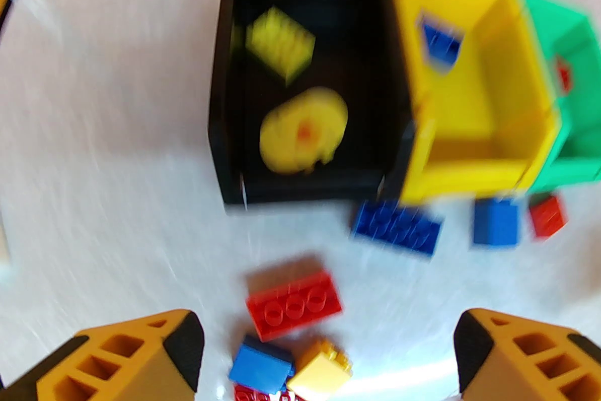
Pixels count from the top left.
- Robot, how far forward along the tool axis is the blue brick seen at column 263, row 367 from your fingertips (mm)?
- approximately 52 mm
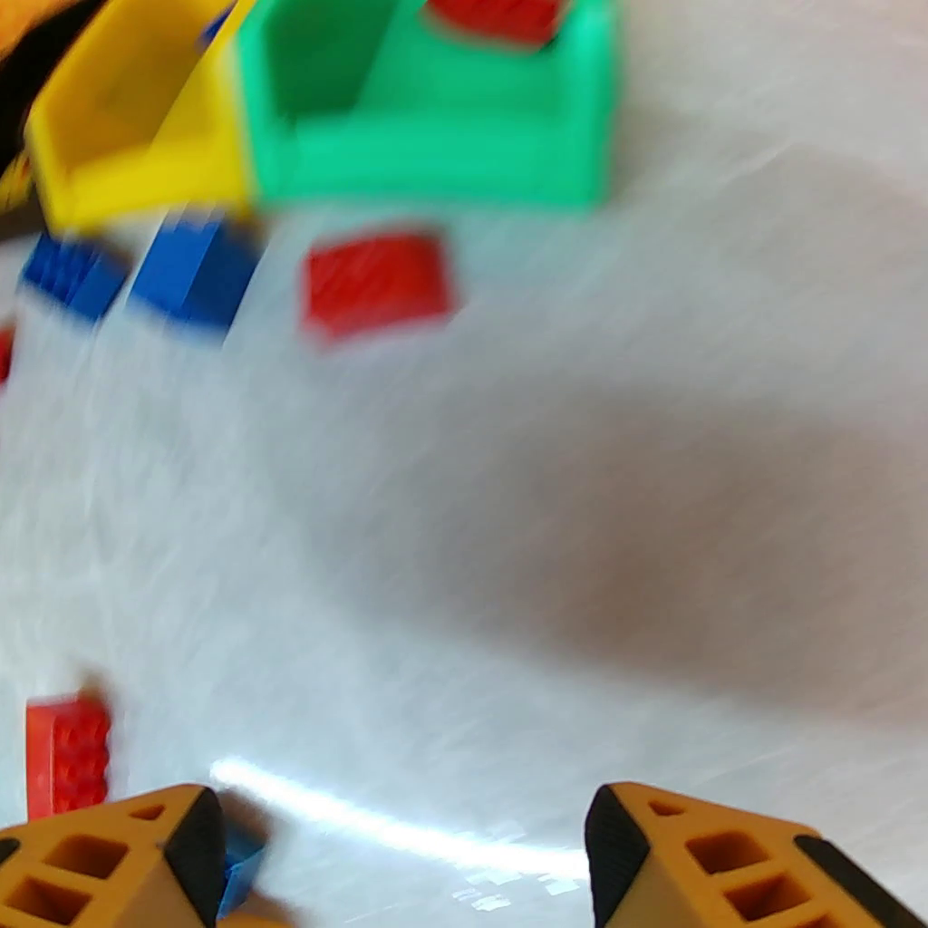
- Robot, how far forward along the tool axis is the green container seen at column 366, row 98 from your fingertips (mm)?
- approximately 217 mm
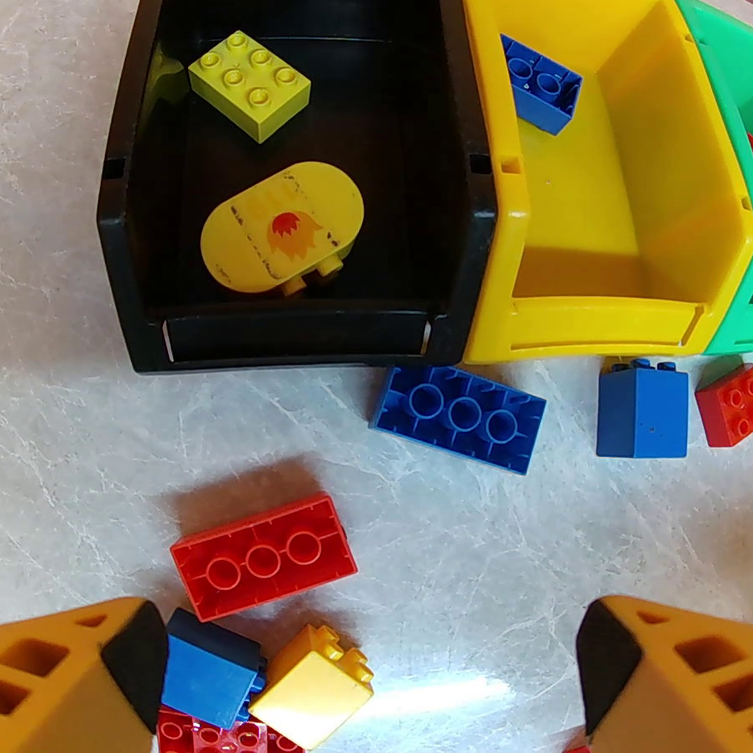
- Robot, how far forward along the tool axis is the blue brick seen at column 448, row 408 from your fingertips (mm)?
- approximately 113 mm
